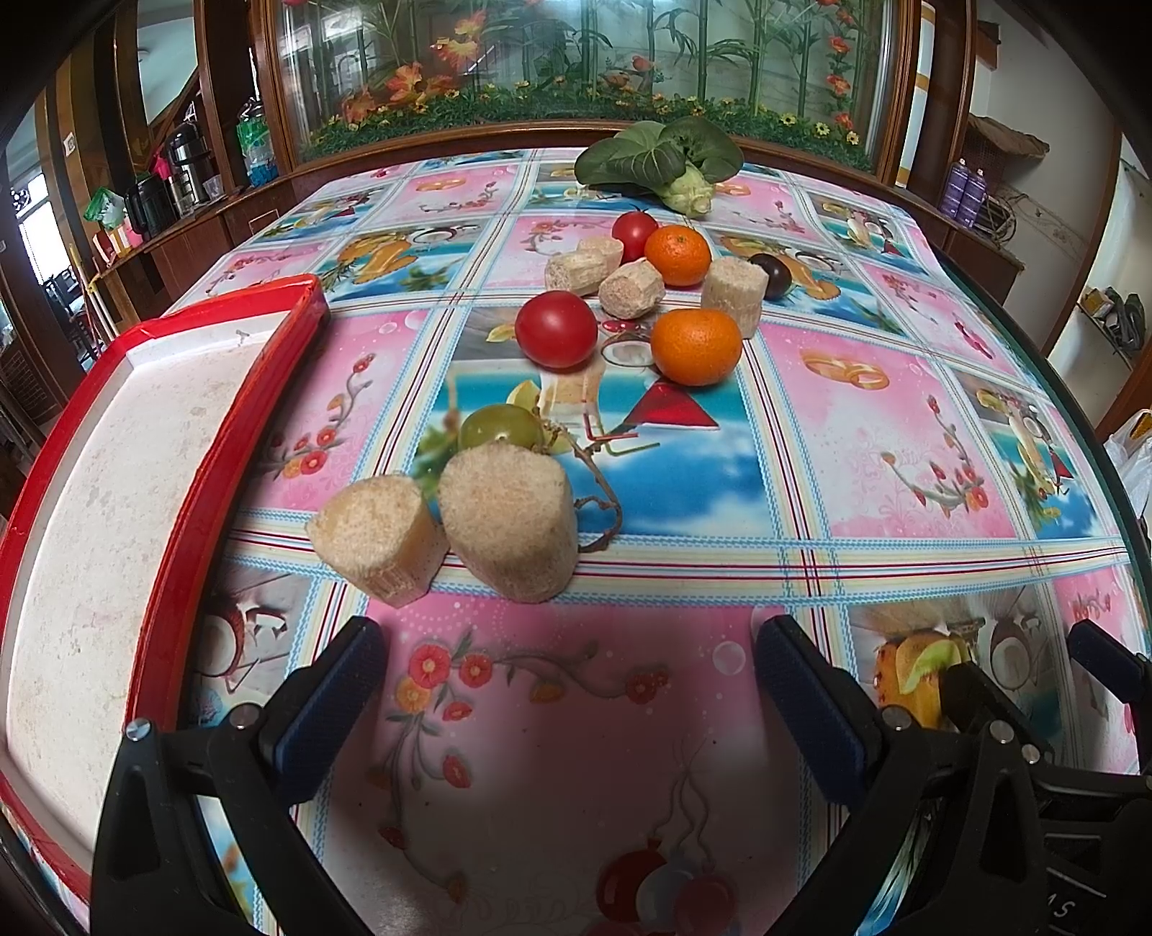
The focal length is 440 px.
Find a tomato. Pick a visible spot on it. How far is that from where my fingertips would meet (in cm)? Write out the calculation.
Where the fingertips would meet: pixel (568, 611), depth: about 13.1 cm
Tomato: pixel (555, 328), depth: about 15.5 cm
Ahead = object depth - fingertip depth = 15.5 - 13.1 = 2.4 cm
Right of the fingertips: about -0.5 cm
Down from the fingertips: about -9.6 cm
Total distance = sqrt(ahead^2 + right^2 + down^2) = sqrt(2.4^2 + (-0.5)^2 + (-9.6)^2) = 9.9 cm
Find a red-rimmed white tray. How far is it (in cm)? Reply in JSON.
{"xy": [238, 402], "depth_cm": 12.6}
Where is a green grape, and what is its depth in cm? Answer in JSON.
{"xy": [502, 426], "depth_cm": 12.4}
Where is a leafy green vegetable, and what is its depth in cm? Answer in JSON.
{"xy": [659, 159], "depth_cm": 27.1}
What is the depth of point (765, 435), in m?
0.153
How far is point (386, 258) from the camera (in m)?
0.256
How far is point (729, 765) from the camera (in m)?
0.090
